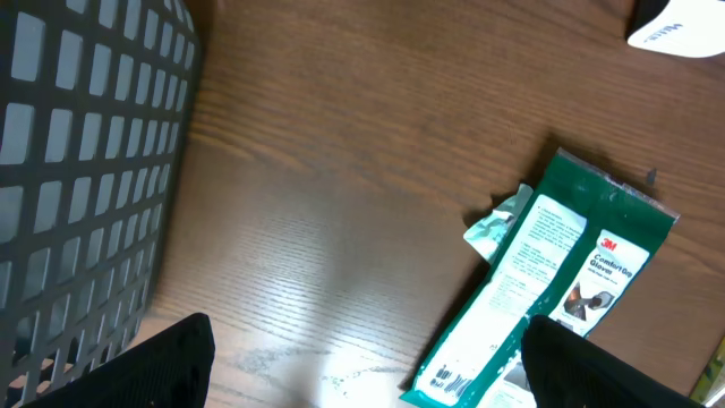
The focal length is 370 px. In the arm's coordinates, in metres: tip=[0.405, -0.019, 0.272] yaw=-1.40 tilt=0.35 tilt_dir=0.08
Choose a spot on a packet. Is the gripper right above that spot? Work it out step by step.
Packet: pixel (585, 238)
Spot straight below the gripper: (353, 207)
Error right in the image ~ 0.214 m
Error up in the image ~ -0.022 m
Image right, in the arm's axes = (cos(yaw), sin(yaw)) = (cos(-1.40), sin(-1.40)) = (0.170, -0.985)
Image up, in the arm's axes = (-sin(yaw), cos(yaw)) = (0.985, 0.170)
Move = error right * image right + error up * image up = 0.214 * (0.170, -0.985) + (-0.022) * (0.985, 0.170) = (0.015, -0.215) m
Target = tip + move = (0.405, -0.019) + (0.015, -0.215) = (0.420, -0.234) m
Distance to move = sqrt(0.015**2 + (-0.215)**2) = 0.216 m
Lined up (within 0.02 m)? 0.216 >= 0.02, so no
